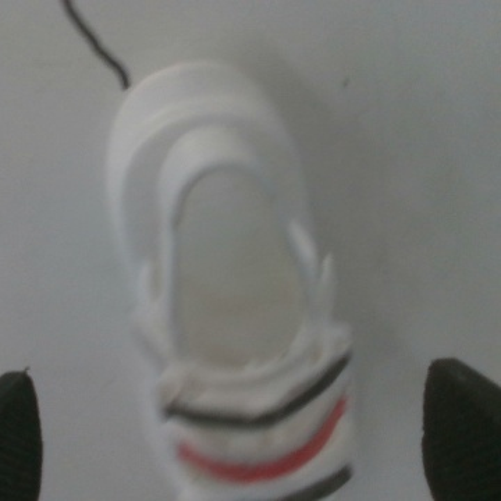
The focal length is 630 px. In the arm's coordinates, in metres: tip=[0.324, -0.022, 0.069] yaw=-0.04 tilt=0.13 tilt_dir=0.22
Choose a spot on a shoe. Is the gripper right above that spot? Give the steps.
Shoe: at (233, 279)
Where the gripper would land: (213, 323)
Error right in the picture ≈ 0.006 m
Error up in the picture ≈ 0.010 m
Picture right, in the arm's axes = (cos(yaw), sin(yaw)) = (cos(-0.04), sin(-0.04)) = (0.999, -0.040)
Picture up, in the arm's axes = (-sin(yaw), cos(yaw)) = (0.040, 0.999)
Move = error right · picture right + error up · picture up = 0.006 · (0.999, -0.040) + 0.010 · (0.040, 0.999) = (0.006, 0.010) m
Target = tip + move = (0.324, -0.022) + (0.006, 0.010) = (0.330, -0.012) m
Length of the move = √(0.006² + 0.010²) = 0.012 m
Lined up (within 0.02 m)? 0.012 < 0.02, so yes
